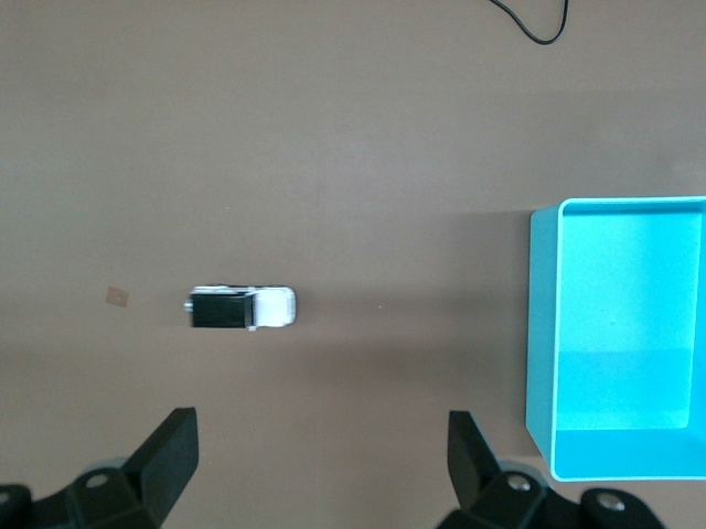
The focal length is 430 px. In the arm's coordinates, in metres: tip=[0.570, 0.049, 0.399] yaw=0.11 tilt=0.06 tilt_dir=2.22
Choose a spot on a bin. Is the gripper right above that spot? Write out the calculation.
Bin: pixel (542, 332)
Where the gripper would land: (353, 290)
Offset right in the image ≈ 0.228 m
Offset up in the image ≈ -0.046 m
Image right, in the arm's axes = (cos(yaw), sin(yaw)) = (cos(0.11), sin(0.11)) = (0.994, 0.110)
Image up, in the arm's axes = (-sin(yaw), cos(yaw)) = (-0.110, 0.994)
Move = offset right × image right + offset up × image up = 0.228 × (0.994, 0.110) + (-0.046) × (-0.110, 0.994) = (0.232, -0.021) m
Goal = tip + move = (0.570, 0.049) + (0.232, -0.021) = (0.802, 0.028) m
Length of the move = √(0.232² + (-0.021)²) = 0.233 m
Lined up (within 0.02 m)? 0.233 ≥ 0.02, so no
